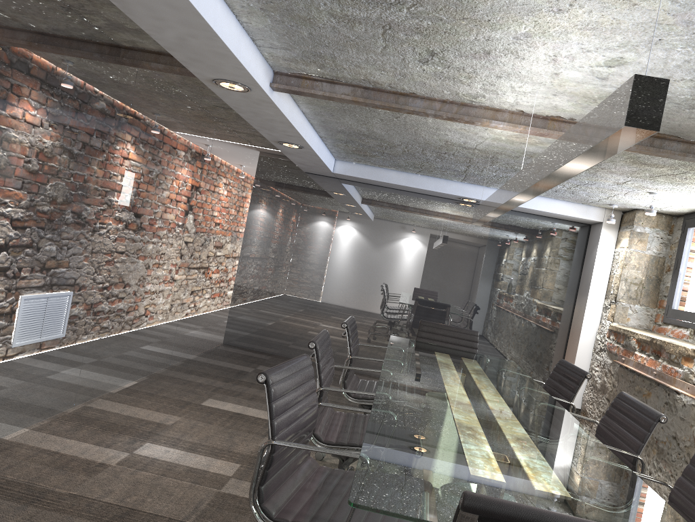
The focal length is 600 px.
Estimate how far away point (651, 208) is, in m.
4.614
